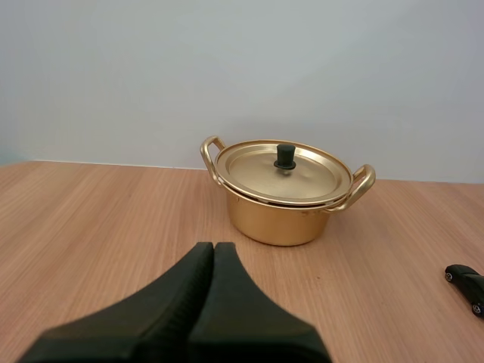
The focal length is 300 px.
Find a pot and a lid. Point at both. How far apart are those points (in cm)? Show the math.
Pot: at (284, 187), depth ~ 32.1 cm
Lid: at (276, 172), depth ~ 34.6 cm
Offset across the image ~ 1.8 cm
Depth offset = 34.6 - 32.1 = 2.5 cm
Total distance = sqrt(offset across the image**2 + depth offset**2) = sqrt(1.8**2 + 2.5**2) = 3.1 cm
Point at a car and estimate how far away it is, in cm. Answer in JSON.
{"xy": [459, 275], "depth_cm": 30.0}
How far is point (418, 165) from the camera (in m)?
0.515
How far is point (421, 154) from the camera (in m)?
0.504
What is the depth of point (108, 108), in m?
0.447
